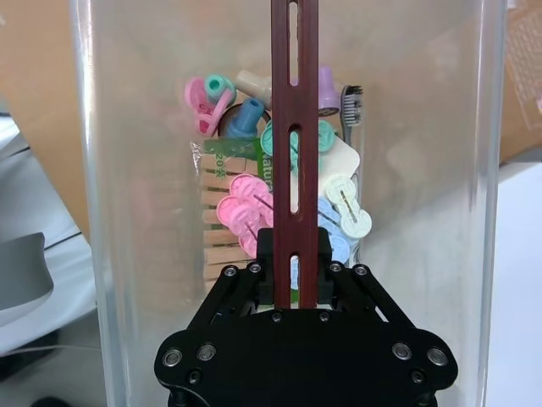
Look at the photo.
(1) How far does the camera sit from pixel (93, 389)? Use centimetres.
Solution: It's about 99.5 centimetres away.
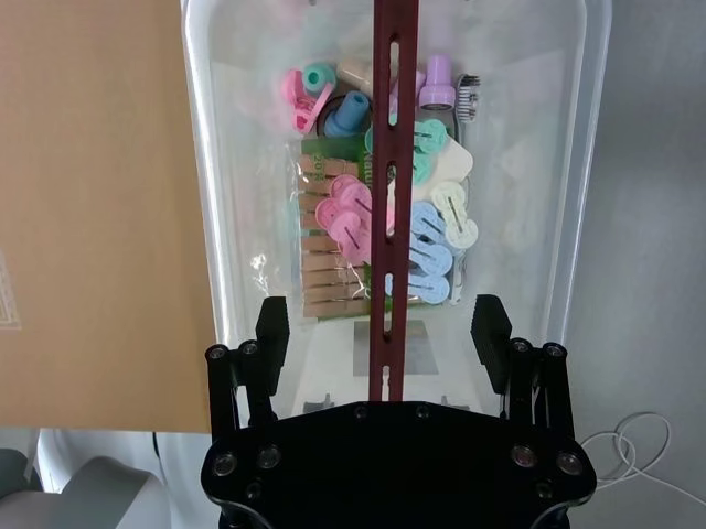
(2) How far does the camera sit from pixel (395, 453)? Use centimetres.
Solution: It's about 11.0 centimetres away.
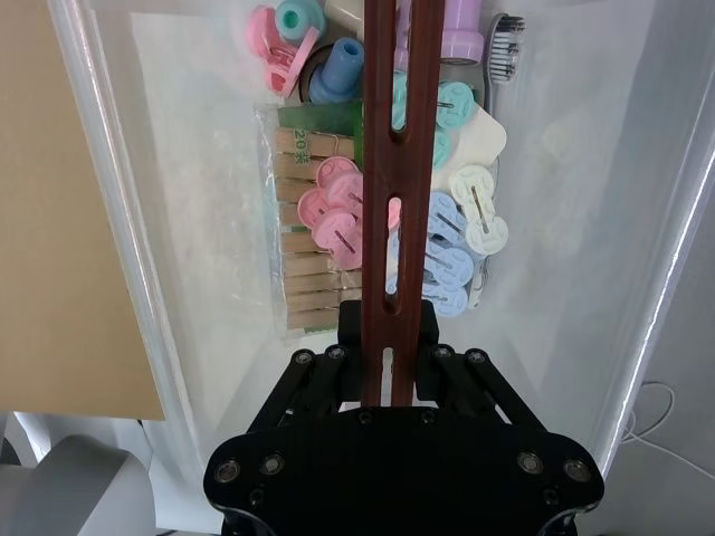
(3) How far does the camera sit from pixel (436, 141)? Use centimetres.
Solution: It's about 22.1 centimetres away.
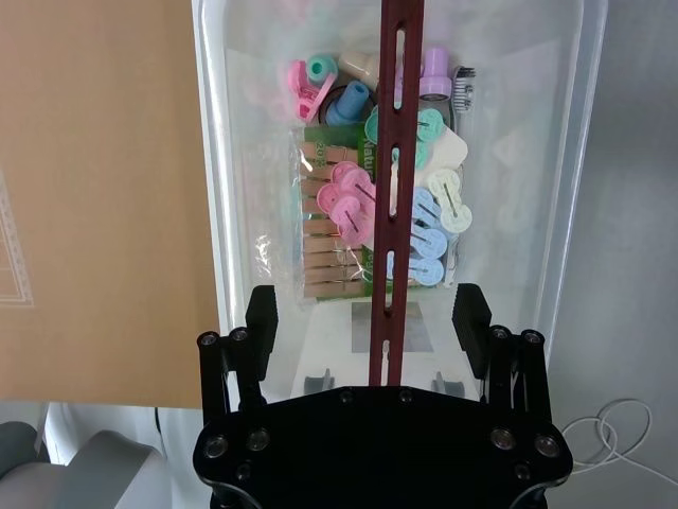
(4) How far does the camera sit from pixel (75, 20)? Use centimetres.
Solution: It's about 37.3 centimetres away.
